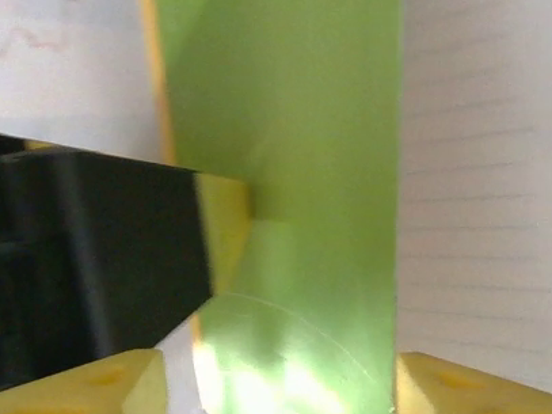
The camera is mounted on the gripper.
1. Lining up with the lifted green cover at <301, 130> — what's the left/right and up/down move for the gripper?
right: 8 millimetres, up: 10 millimetres
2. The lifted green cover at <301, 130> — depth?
~174 millimetres
